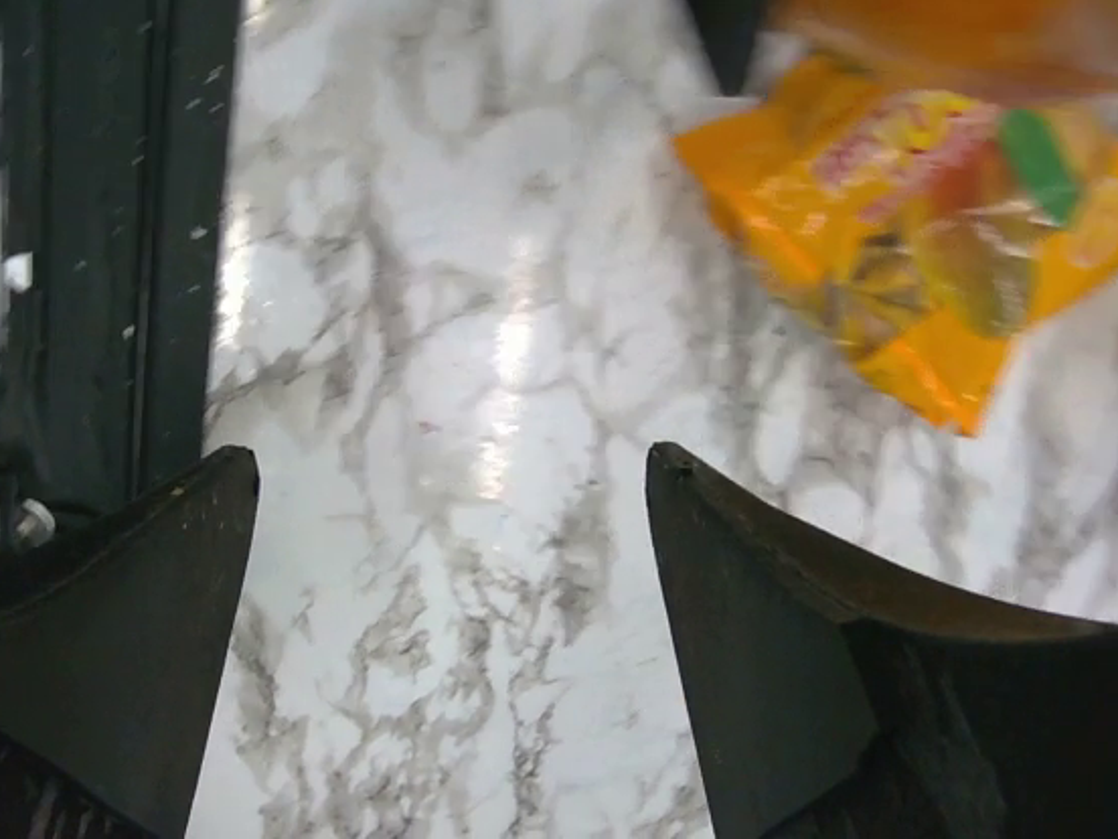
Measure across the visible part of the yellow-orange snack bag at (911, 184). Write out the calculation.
Physical size ≈ 14.5 cm
Opposite edges: (792, 72), (1049, 313)
Size in the image = √((1049 - 792)² + (313 - 72)²) = 352 px
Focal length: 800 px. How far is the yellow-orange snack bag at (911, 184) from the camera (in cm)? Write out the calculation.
Distance = focal length · physical size / size in the image = 800 · 14.5 / 352 = 33.0 cm
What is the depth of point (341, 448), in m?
0.402
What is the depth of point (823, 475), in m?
0.423
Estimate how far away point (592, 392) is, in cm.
40.0
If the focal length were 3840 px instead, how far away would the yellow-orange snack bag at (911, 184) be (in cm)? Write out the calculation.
Distance = focal length · physical size / size in the image = 3840 · 14.5 / 352 = 158.2 cm
